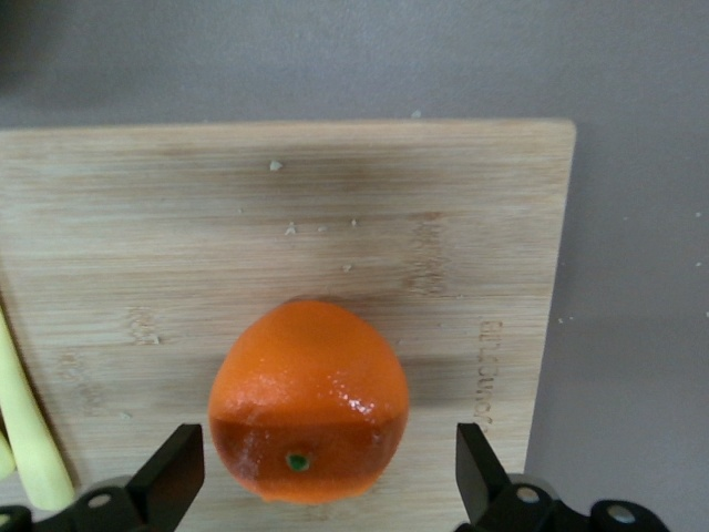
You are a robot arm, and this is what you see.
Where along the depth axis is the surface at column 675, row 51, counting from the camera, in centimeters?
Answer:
16.6 cm.
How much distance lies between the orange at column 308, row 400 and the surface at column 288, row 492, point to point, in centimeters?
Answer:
3.5 cm.
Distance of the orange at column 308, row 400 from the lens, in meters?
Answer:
0.137 m.
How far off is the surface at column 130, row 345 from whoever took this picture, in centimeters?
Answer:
18.7 cm.
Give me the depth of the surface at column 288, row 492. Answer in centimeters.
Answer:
14.5 cm.
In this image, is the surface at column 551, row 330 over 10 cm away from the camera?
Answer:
Yes.
